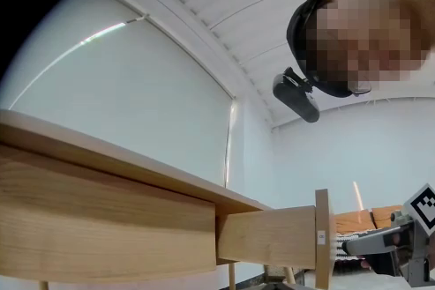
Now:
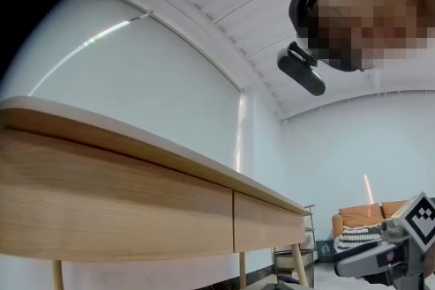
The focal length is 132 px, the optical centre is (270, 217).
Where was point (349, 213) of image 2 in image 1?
[339, 220]
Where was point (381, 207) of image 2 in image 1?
[371, 213]
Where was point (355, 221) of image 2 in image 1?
[345, 228]
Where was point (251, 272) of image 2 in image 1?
[242, 282]
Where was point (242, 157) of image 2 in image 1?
[230, 166]
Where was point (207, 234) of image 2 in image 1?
[188, 251]
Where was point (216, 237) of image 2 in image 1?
[198, 254]
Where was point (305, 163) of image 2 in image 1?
[295, 170]
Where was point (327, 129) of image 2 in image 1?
[317, 137]
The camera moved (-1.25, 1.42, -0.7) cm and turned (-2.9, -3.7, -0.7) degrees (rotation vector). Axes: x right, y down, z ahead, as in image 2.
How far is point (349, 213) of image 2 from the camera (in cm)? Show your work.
In image 1: (339, 220)
Lens distortion: too large to triangulate
Depth ≈ 157.4 cm
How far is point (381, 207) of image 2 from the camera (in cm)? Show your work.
In image 1: (371, 213)
Lens distortion: too large to triangulate
Depth ≈ 145.0 cm
